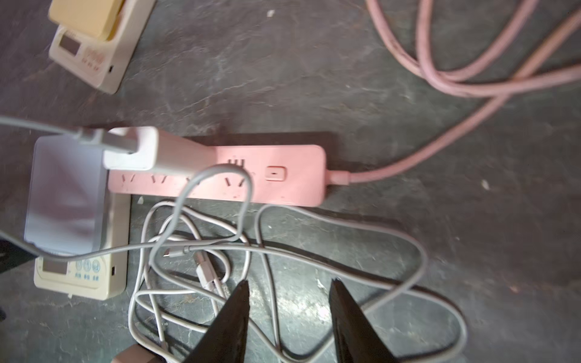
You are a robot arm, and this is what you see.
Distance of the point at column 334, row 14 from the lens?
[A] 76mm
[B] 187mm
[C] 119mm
B
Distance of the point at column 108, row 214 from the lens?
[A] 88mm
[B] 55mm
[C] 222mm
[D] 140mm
C
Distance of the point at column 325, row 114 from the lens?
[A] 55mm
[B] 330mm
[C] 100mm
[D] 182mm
D
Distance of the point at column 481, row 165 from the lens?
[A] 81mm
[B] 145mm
B
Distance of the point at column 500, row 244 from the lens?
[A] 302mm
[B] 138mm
B
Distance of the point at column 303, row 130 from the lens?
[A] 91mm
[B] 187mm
B
